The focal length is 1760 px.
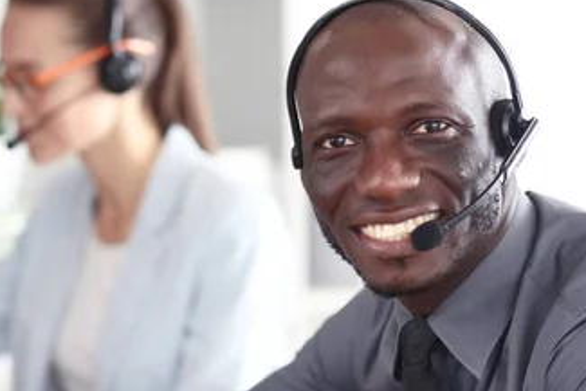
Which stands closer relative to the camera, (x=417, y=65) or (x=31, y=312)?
(x=417, y=65)

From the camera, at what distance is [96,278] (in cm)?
267

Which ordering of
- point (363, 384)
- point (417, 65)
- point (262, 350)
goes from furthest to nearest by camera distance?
point (262, 350) → point (363, 384) → point (417, 65)

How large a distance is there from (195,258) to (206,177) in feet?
0.47

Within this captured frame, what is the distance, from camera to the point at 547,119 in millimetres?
3642

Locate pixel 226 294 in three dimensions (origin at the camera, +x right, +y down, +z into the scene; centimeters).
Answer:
(-9, 14, 247)

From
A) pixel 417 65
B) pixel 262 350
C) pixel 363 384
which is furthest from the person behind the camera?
pixel 262 350

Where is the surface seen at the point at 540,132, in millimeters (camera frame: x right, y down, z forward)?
(503, -129, 3612)

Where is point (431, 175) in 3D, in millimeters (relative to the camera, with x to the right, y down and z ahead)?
(118, -17, 1502)

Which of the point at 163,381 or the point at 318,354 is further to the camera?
the point at 163,381

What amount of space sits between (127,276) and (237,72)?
92cm

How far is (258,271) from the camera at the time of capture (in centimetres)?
248

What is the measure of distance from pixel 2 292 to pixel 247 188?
0.50m

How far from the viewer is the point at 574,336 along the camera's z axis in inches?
58.4

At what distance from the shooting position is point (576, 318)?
149 cm

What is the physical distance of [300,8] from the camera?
3.35 metres

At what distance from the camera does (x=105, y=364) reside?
8.36ft

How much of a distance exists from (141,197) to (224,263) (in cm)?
21

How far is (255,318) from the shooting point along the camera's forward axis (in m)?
2.46

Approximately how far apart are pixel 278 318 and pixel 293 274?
0.38ft

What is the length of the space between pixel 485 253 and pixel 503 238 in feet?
0.07

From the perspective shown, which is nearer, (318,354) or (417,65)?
(417,65)

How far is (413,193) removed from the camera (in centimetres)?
150
